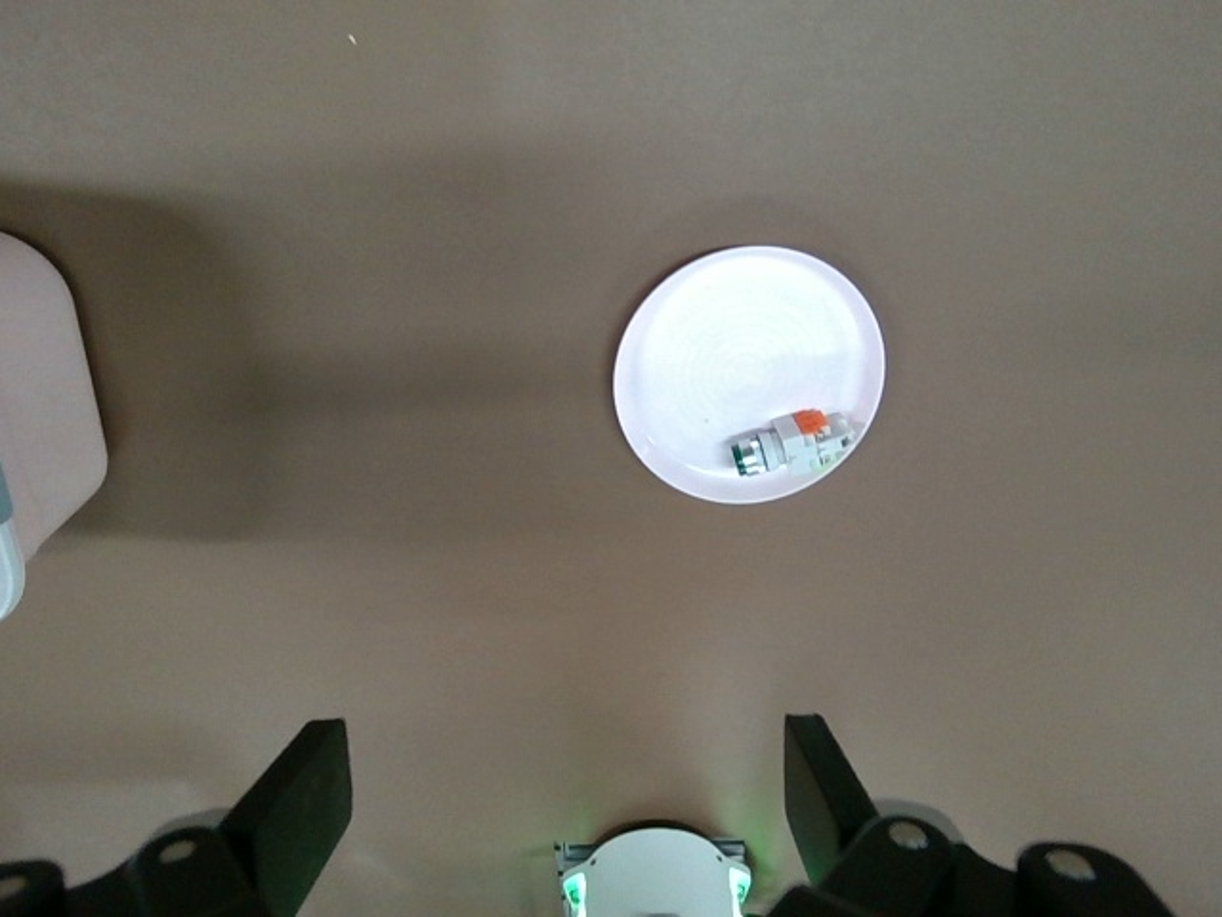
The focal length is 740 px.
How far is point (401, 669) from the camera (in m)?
0.631
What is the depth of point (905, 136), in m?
0.455
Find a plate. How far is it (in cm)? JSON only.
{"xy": [753, 335], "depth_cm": 50.4}
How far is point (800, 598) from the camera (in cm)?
60.3
